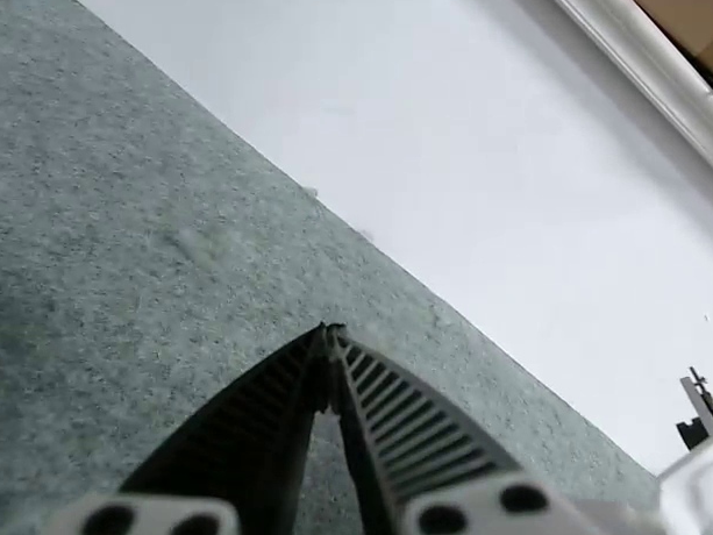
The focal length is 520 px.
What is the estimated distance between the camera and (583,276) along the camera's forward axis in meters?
0.47

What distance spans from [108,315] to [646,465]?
0.56 m

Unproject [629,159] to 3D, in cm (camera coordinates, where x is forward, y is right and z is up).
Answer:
(42.1, 21.8, 8.6)

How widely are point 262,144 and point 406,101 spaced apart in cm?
12.8

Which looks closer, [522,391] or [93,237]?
[93,237]

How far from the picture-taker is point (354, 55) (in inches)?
16.25

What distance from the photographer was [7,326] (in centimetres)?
20.9

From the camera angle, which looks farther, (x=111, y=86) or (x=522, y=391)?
(x=522, y=391)

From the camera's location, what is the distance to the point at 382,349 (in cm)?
37.6

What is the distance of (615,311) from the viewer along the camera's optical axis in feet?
1.58

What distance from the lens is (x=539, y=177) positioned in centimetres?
43.6

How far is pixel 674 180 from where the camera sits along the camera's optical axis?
42.4cm

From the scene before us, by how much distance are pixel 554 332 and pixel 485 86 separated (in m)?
0.24

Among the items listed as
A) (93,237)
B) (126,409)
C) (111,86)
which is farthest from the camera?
(111,86)

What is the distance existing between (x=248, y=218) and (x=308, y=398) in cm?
27.5

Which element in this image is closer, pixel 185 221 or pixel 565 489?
pixel 185 221

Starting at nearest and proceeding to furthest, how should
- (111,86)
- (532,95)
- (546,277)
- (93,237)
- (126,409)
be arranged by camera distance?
(126,409), (93,237), (111,86), (532,95), (546,277)

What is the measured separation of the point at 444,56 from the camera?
0.41 meters

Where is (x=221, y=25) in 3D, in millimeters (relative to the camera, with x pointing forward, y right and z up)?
(414, -106, 190)

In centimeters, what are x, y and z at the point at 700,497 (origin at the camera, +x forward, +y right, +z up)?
(22.0, 14.5, -9.6)

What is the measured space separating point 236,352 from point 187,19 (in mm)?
284

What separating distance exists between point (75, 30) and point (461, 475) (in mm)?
427

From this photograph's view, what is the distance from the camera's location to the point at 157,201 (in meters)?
0.32
